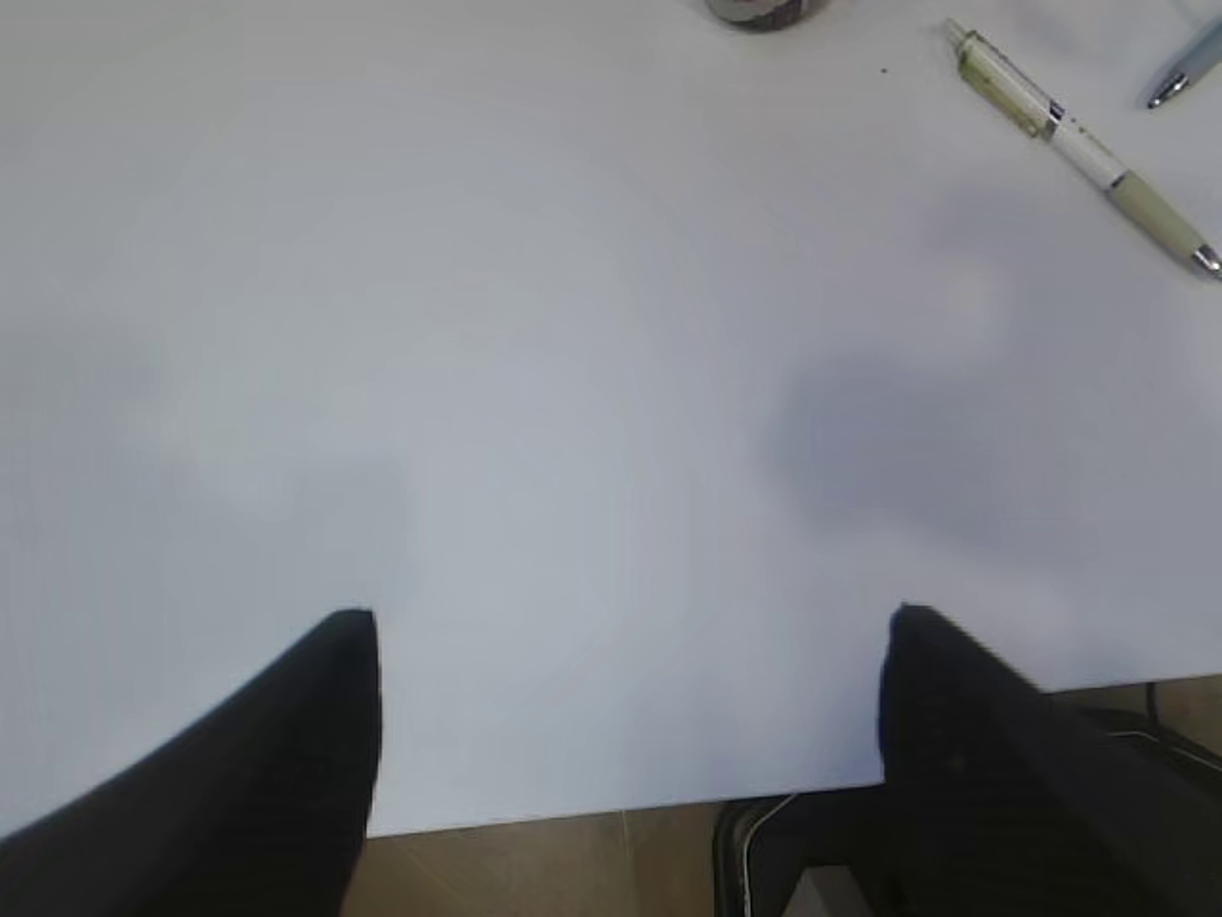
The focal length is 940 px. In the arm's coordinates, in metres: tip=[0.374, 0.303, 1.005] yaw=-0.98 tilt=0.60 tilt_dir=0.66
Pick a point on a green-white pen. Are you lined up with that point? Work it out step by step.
Green-white pen: pixel (986, 67)
Where the gripper would land, going straight down: (649, 655)
Error right in the image ≈ 0.135 m
Error up in the image ≈ 0.232 m
Image right, in the arm's axes = (cos(yaw), sin(yaw)) = (cos(-0.98), sin(-0.98)) = (0.557, -0.830)
Image up, in the arm's axes = (-sin(yaw), cos(yaw)) = (0.830, 0.557)
Move = error right × image right + error up × image up = 0.135 × (0.557, -0.830) + 0.232 × (0.830, 0.557) = (0.268, 0.017) m
New position = tip + move = (0.374, 0.303) + (0.268, 0.017) = (0.642, 0.320) m
Distance to move = √(0.268² + 0.017²) = 0.269 m
Lined up (within 0.02 m)? 0.269 ≥ 0.02, so no
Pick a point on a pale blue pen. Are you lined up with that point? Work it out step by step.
Pale blue pen: pixel (1203, 56)
Where the gripper would land, going straight down: (649, 655)
Error right in the image ≈ 0.220 m
Error up in the image ≈ 0.234 m
Image right, in the arm's axes = (cos(yaw), sin(yaw)) = (cos(-0.98), sin(-0.98)) = (0.557, -0.830)
Image up, in the arm's axes = (-sin(yaw), cos(yaw)) = (0.830, 0.557)
Move = error right × image right + error up × image up = 0.220 × (0.557, -0.830) + 0.234 × (0.830, 0.557) = (0.317, -0.052) m
New position = tip + move = (0.374, 0.303) + (0.317, -0.052) = (0.691, 0.251) m
Distance to move = √(0.317² + (-0.052)²) = 0.321 m
Lined up (within 0.02 m)? 0.321 ≥ 0.02, so no
